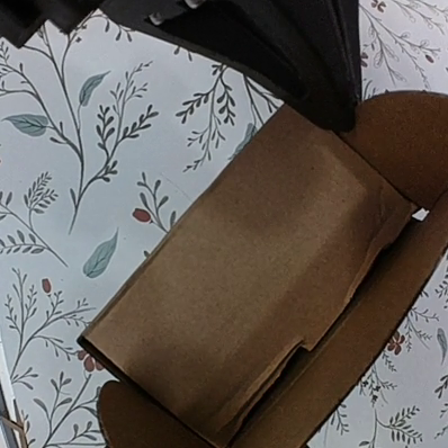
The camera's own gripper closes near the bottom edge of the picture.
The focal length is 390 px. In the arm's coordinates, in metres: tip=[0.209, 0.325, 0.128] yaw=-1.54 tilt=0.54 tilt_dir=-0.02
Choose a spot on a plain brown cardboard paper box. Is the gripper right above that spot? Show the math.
Plain brown cardboard paper box: at (429, 142)
Going straight down, the gripper lands at: (202, 417)
Error right in the image ≈ 0.062 m
Error up in the image ≈ 0.076 m
Image right, in the arm's axes = (cos(yaw), sin(yaw)) = (cos(-1.54), sin(-1.54)) = (0.031, -1.000)
Image up, in the arm's axes = (-sin(yaw), cos(yaw)) = (1.000, 0.031)
Move = error right × image right + error up × image up = 0.062 × (0.031, -1.000) + 0.076 × (1.000, 0.031) = (0.078, -0.060) m
Target = tip + move = (0.209, 0.325) + (0.078, -0.060) = (0.287, 0.265) m
Length of the move = √(0.078² + (-0.060)²) = 0.098 m
Lined up (within 0.02 m)? 0.098 ≥ 0.02, so no
